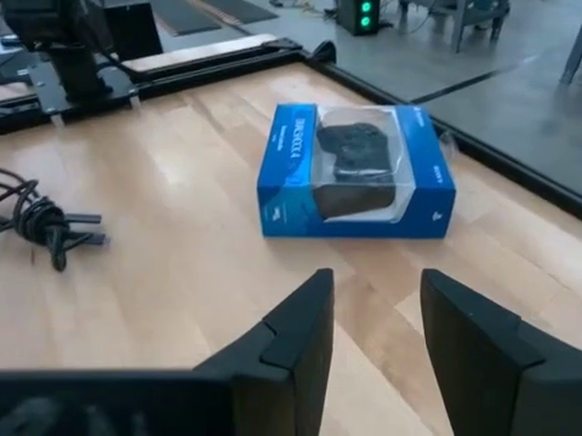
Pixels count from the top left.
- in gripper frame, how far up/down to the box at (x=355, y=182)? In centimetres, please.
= down by 4.9
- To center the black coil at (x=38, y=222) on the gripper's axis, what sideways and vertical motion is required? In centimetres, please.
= left by 30.6, then down by 8.1
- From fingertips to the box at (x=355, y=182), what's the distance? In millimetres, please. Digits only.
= 287
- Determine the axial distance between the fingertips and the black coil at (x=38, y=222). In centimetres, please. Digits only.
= 25.4
